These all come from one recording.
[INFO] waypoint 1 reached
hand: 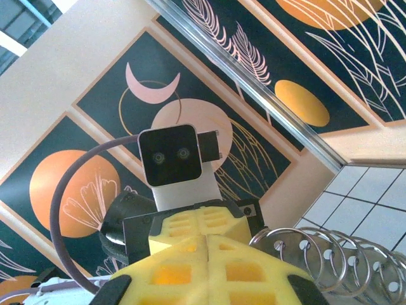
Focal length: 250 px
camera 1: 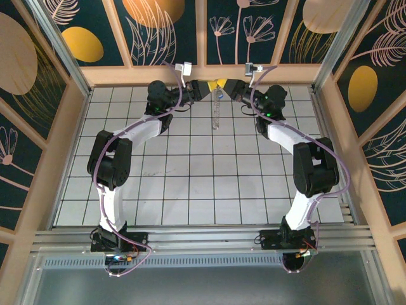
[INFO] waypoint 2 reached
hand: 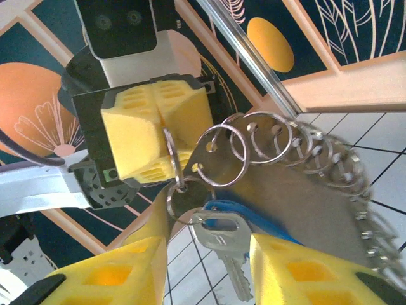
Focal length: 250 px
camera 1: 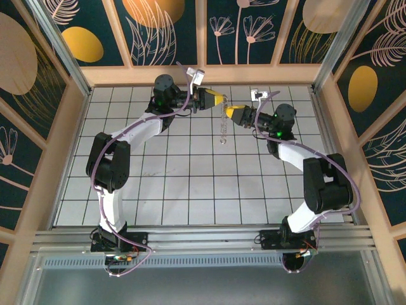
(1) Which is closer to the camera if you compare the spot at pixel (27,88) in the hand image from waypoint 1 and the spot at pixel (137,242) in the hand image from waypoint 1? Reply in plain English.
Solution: Going with the spot at pixel (137,242) in the hand image from waypoint 1.
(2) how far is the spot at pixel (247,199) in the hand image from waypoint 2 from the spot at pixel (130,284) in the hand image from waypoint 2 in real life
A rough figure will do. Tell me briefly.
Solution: Around 6 centimeters, point to point.
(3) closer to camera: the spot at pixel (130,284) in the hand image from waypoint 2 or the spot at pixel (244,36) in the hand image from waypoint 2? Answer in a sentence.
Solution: The closer one is the spot at pixel (130,284) in the hand image from waypoint 2.
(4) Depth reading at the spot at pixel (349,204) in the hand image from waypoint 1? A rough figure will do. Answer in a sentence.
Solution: It's roughly 60 centimeters from the lens.
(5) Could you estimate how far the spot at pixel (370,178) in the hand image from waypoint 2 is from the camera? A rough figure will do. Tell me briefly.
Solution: Around 42 centimeters.
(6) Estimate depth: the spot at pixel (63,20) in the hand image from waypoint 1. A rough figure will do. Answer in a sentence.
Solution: Its depth is about 74 centimeters.
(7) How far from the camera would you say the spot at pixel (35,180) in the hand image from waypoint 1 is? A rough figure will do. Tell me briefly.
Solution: 73 centimeters or so.
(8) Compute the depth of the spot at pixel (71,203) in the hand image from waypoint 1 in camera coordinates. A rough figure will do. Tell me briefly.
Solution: Around 74 centimeters.
